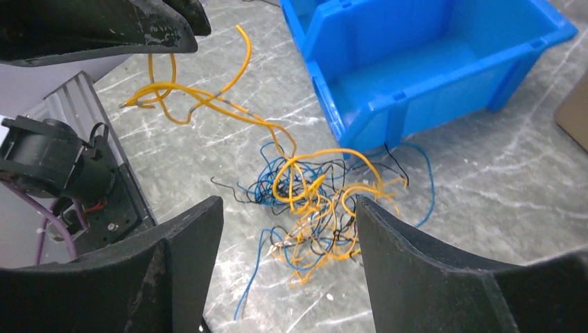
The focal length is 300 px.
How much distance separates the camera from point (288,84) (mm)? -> 474
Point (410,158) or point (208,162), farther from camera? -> point (208,162)
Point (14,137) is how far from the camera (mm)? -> 337
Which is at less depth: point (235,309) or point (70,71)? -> point (235,309)
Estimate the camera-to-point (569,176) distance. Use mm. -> 326
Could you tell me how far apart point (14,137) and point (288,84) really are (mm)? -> 348
